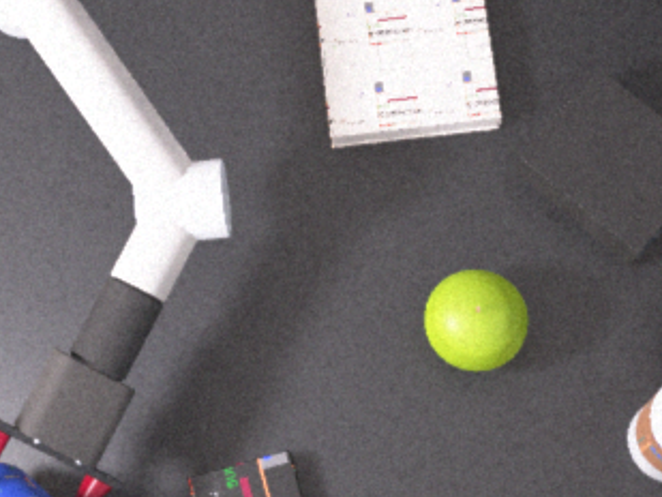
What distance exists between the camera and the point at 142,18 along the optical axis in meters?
1.252

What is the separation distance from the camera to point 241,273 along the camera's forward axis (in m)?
1.195

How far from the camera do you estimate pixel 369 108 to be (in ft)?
3.914

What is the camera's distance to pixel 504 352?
3.667ft

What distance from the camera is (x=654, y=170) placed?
3.781ft

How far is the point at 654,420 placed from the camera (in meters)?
1.023

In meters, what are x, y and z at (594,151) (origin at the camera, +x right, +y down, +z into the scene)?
(0.195, -0.073, 1.159)

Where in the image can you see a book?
[401, 22]

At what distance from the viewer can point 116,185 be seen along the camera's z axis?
1.218m

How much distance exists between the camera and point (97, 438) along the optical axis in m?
1.053
